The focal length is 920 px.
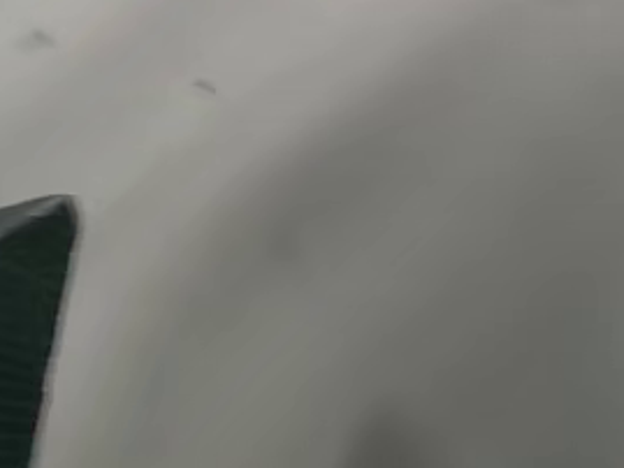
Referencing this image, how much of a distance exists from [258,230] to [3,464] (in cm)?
8.0

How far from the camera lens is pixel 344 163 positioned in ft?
0.531

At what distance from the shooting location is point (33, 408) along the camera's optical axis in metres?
0.090

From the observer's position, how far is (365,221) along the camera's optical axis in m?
0.152

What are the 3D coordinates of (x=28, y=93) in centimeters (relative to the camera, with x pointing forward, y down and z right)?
(20.4, -3.2, -6.4)

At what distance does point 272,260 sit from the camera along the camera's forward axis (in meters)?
0.151

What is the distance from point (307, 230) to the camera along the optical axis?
6.07 inches

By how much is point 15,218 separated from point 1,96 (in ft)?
0.427

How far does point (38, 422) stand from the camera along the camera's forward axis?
0.091 m

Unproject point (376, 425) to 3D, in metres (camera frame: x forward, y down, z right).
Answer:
(0.128, 0.026, 0.009)

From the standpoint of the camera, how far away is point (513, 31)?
0.554 feet

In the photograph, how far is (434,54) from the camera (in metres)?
0.172

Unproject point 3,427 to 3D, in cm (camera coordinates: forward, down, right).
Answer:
(8.3, 1.7, -2.7)

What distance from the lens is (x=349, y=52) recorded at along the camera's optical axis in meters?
0.180
